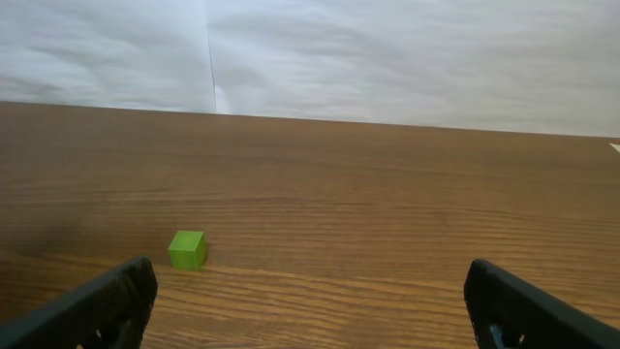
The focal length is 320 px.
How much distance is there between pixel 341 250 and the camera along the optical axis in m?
0.345

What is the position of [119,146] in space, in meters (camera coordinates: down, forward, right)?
(-0.052, 0.526, -0.315)

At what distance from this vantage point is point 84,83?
2.109 ft

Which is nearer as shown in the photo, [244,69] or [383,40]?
[383,40]

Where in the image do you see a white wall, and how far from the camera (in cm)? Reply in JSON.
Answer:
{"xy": [387, 58], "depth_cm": 57.7}

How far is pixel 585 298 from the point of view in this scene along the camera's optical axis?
0.987 ft

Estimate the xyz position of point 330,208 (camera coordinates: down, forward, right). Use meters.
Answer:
(0.039, 0.406, 0.029)

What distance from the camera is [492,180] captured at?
476 millimetres

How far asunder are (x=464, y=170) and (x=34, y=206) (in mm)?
597

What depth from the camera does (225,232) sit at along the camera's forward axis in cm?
36.2

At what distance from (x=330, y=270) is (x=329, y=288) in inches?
0.82

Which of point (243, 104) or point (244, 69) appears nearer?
point (244, 69)

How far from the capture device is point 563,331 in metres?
0.063

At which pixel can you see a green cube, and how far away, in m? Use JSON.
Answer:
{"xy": [187, 249], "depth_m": 0.301}

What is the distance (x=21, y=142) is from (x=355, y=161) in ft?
1.807

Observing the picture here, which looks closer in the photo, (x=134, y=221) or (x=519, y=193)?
(x=134, y=221)

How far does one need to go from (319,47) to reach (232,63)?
16.6 cm

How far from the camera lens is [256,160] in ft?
1.651

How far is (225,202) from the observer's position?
1.345ft
